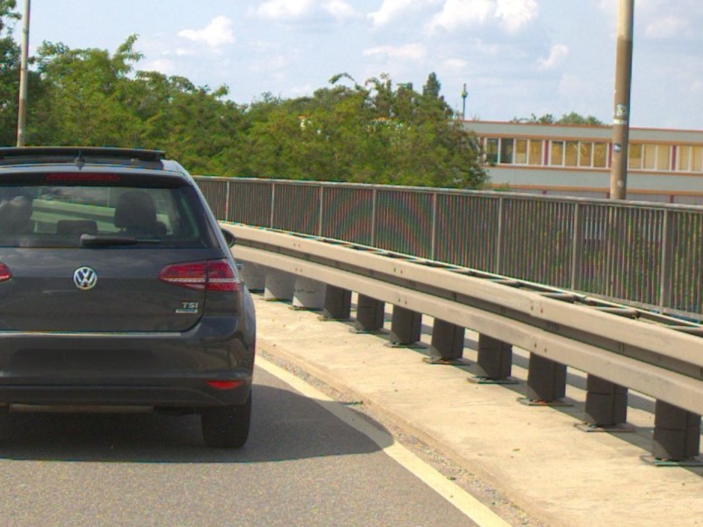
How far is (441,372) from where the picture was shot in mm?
16793

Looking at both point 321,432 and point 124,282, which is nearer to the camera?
point 124,282

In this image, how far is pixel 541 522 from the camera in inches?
430

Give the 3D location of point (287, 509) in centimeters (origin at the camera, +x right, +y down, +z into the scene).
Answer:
(-27, 104, 1119)

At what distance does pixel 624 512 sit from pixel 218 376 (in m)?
2.08

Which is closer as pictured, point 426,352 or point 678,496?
point 678,496

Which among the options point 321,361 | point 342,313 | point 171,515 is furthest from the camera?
point 342,313

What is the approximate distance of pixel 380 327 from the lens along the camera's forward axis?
19.6 meters

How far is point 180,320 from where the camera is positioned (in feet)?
38.8

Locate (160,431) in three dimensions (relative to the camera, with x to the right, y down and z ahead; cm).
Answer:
(-87, 76, 1185)

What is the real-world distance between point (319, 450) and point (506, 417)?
1.35m

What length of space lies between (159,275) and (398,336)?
7.88m

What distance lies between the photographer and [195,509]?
11.2 meters

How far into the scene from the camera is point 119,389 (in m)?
11.7

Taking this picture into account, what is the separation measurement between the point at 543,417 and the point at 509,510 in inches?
116

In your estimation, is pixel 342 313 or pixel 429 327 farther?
pixel 342 313

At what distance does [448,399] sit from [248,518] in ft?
13.7

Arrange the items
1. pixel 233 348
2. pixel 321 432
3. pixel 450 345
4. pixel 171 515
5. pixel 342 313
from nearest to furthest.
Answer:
1. pixel 171 515
2. pixel 233 348
3. pixel 321 432
4. pixel 450 345
5. pixel 342 313

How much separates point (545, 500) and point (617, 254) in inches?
482

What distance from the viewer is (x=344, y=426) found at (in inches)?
565

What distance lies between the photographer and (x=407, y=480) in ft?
39.8

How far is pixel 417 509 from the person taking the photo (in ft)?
36.6

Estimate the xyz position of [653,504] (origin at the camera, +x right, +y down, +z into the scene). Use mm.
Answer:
(1245, 987, 10895)
